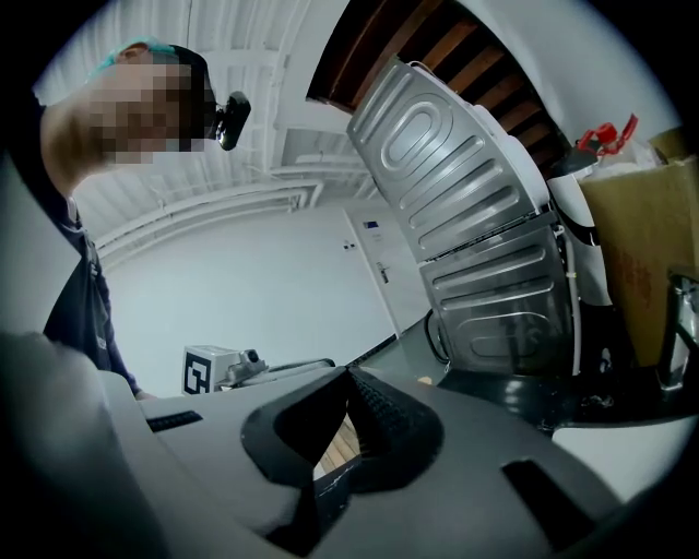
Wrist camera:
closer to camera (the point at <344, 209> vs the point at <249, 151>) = the point at <249, 151>
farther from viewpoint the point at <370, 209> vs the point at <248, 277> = the point at <370, 209>
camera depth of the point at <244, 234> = 1.72 m
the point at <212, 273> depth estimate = 1.49 m
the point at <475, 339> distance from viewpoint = 0.54 m
